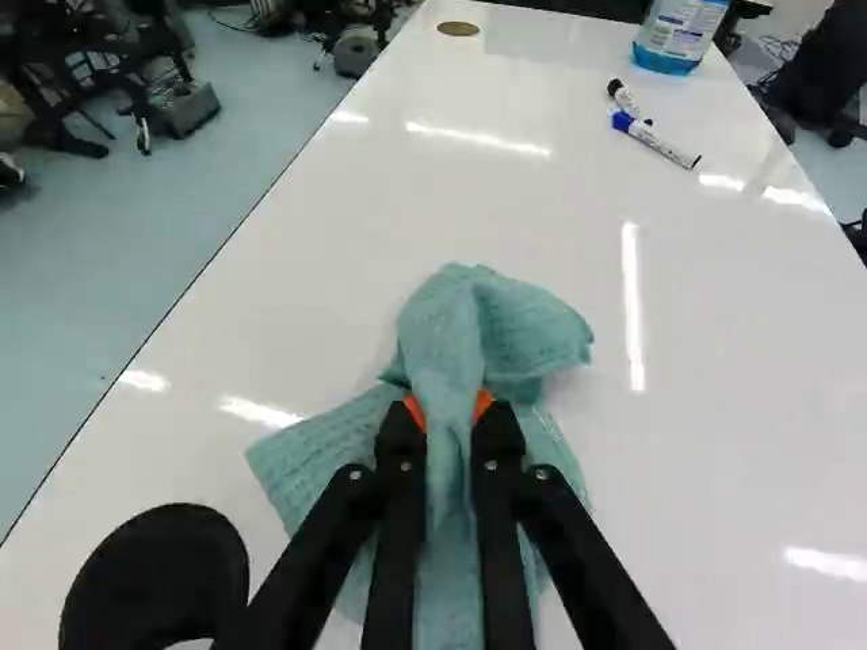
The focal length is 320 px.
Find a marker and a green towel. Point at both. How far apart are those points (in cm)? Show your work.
Marker: pixel (625, 122), depth ≈ 40.4 cm
Green towel: pixel (507, 339), depth ≈ 18.5 cm
Gap across the image ≈ 33.3 cm
Depth gap = 40.4 - 18.5 = 21.9 cm
Straight-line distance = sqrt(gap across the image^2 + depth gap^2) = sqrt(33.3^2 + 21.9^2) = 39.9 cm
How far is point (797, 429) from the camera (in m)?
0.214
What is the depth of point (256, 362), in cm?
22.0
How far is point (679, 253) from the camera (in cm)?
29.9
